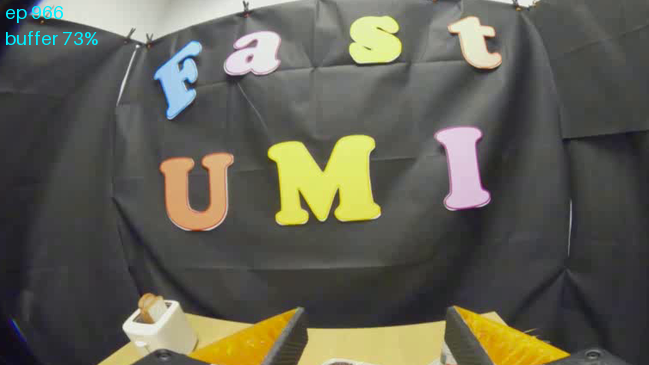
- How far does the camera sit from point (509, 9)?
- 80.5 cm
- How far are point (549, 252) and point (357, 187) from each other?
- 73.2 cm
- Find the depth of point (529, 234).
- 73.2 cm
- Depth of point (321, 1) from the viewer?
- 88.5 cm
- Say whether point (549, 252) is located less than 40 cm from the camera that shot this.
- no
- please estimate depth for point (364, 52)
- 84.9 cm
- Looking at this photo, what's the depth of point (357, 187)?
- 82.0 cm
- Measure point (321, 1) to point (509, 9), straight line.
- 84.8 cm
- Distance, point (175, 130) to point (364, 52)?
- 74.1 cm
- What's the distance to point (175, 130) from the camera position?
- 90.4 cm
